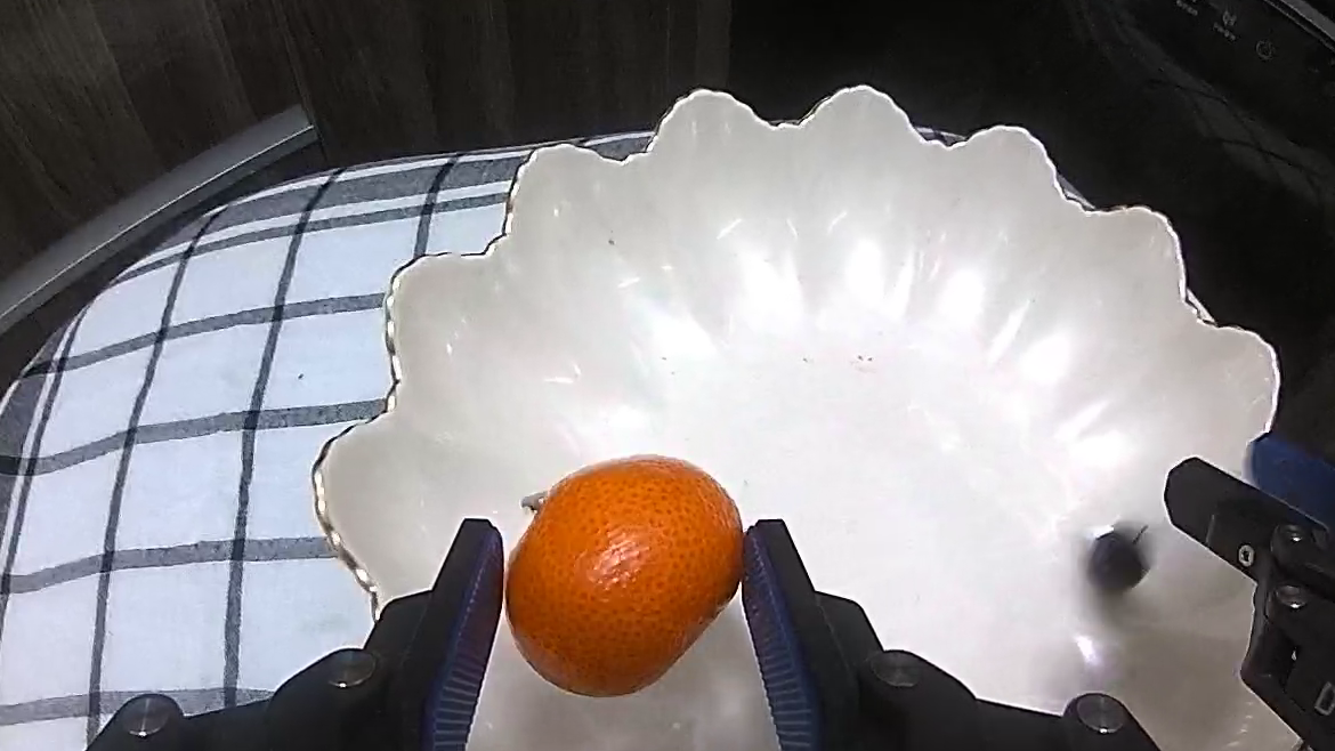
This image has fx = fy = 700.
The tangerine located at (x=626, y=559) and the blue-checked cloth located at (x=138, y=543): which one is nearer to the camera? -> the tangerine
Please tell me the depth of the white scalloped plate located at (x=917, y=358) as seen from the camera. Use m. No need to be exact. -> 0.24 meters
Ignore everything else; how wide is the tangerine located at (x=626, y=559) (m)? No need to be exact. -> 0.04 meters
How much is the distance from the tangerine located at (x=626, y=559) to the blue-checked cloth located at (x=138, y=543) (m)? No need to be exact. -> 0.21 meters
